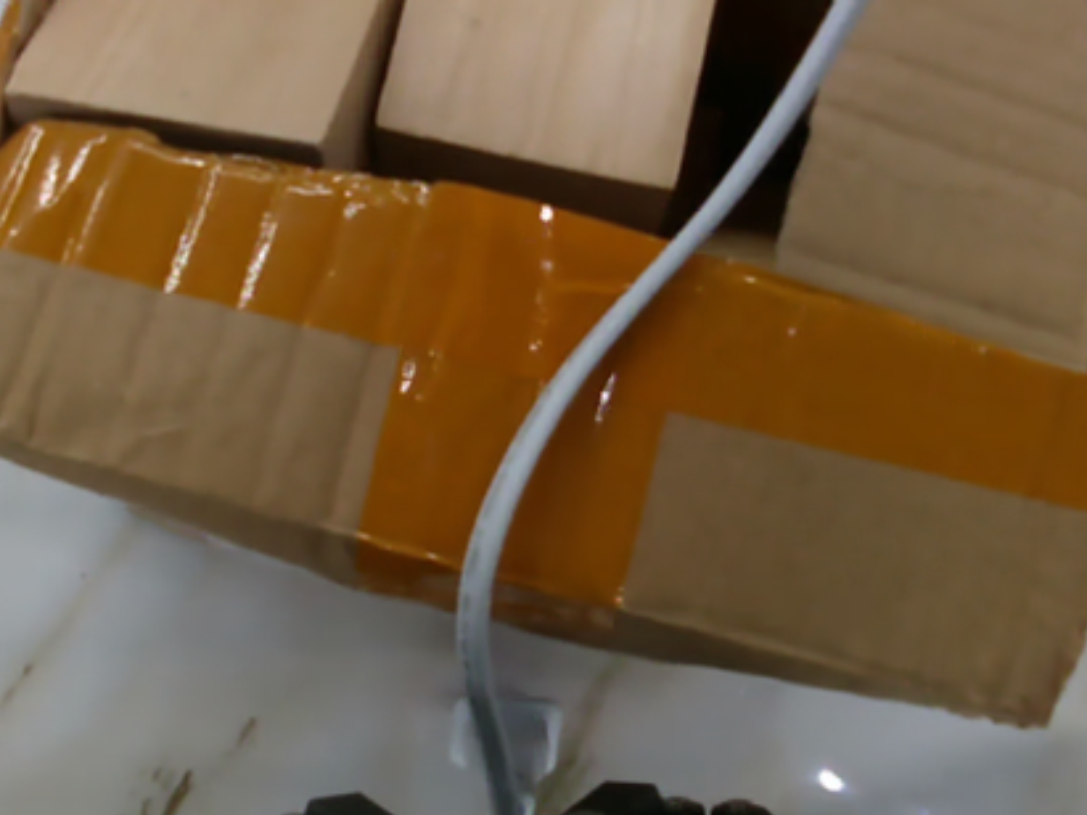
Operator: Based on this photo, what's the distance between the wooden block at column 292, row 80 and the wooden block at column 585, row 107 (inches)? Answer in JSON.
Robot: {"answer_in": 2.2}
